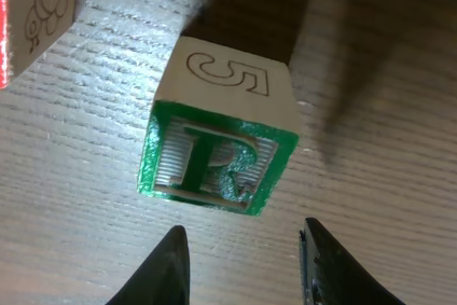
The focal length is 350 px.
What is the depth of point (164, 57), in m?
0.094
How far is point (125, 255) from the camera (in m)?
0.148
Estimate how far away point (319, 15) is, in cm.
8.6
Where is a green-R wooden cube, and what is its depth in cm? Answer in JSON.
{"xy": [223, 123], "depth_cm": 6.8}
